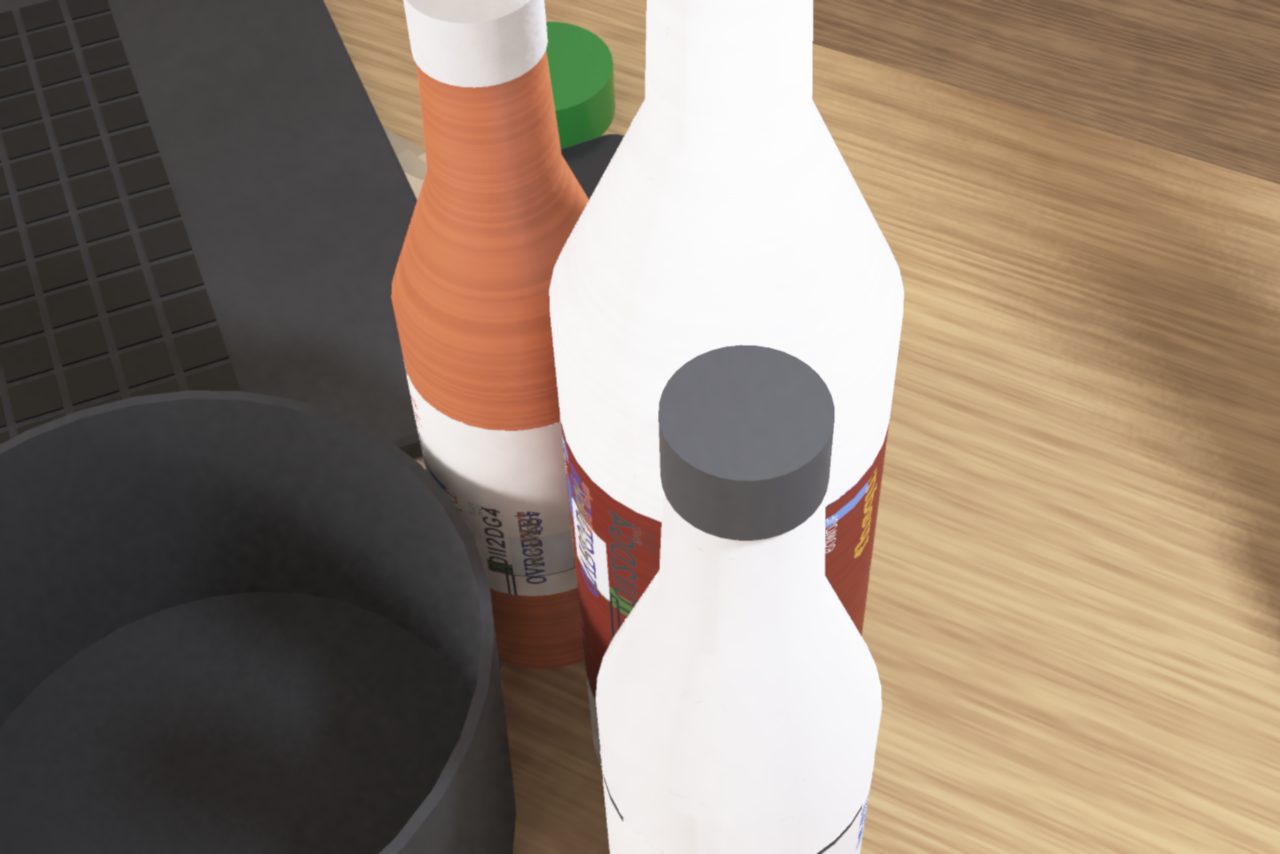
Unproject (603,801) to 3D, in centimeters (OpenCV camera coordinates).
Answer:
(-1.1, 10.8, 50.6)

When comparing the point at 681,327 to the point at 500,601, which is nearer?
the point at 681,327

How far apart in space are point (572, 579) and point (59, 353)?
0.22 m

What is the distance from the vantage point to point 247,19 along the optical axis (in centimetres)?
72.0

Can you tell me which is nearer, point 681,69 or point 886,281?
point 681,69

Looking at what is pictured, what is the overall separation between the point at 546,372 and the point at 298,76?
31.5cm

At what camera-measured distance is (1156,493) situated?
57.0 cm

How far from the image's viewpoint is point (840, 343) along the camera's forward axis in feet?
1.16

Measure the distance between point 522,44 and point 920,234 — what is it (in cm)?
30.3

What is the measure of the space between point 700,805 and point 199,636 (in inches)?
9.51

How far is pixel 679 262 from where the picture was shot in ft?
1.11

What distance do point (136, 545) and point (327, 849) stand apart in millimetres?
108

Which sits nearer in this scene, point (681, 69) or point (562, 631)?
point (681, 69)

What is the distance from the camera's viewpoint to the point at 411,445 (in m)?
0.58

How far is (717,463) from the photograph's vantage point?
29.0 centimetres

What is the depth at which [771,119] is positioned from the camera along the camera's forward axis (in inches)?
12.68

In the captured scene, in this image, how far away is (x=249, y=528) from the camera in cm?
52.5

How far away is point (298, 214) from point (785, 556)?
384 mm

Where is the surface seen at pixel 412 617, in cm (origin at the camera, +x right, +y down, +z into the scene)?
(-6.9, 5.8, 53.1)

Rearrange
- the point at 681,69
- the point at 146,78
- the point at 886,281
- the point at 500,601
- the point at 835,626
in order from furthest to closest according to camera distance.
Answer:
1. the point at 146,78
2. the point at 500,601
3. the point at 886,281
4. the point at 835,626
5. the point at 681,69

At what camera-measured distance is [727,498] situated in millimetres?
292

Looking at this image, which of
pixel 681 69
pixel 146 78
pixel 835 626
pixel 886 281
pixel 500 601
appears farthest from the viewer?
pixel 146 78

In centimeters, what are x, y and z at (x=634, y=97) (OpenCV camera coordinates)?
(-0.2, -13.2, 70.1)
